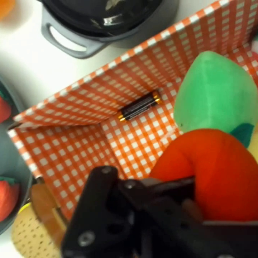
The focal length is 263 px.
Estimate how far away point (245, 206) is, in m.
0.108
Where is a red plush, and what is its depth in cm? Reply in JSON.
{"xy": [216, 168], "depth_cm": 12.2}
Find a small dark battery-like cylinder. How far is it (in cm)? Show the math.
Pixel: (139, 106)
Edge pixels: (118, 118), (160, 95)
Apparent size = √((160 − 118)² + (118 − 95)²) = 48 px
Actual size ≈ 5.2 cm
Distance = focal length × actual size ÷ apparent size = 263 × 5.2 ÷ 48 = 28.5 cm
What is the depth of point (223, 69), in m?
0.182
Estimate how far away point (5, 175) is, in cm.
31.8
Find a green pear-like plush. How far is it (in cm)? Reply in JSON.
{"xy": [217, 91], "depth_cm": 17.6}
